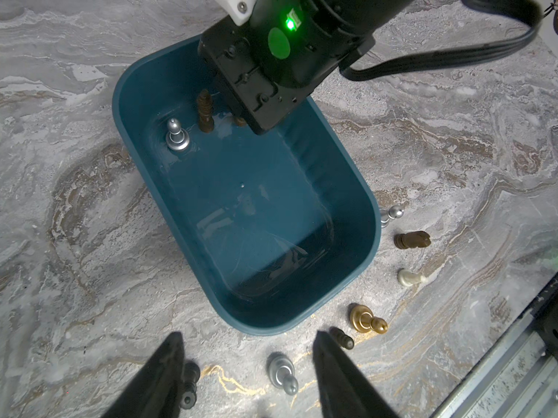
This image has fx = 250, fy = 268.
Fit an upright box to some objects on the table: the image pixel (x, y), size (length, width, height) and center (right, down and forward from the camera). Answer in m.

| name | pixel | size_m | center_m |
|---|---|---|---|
| white chess piece | [406, 277] | [0.014, 0.012, 0.027] | [0.138, 0.068, 0.279] |

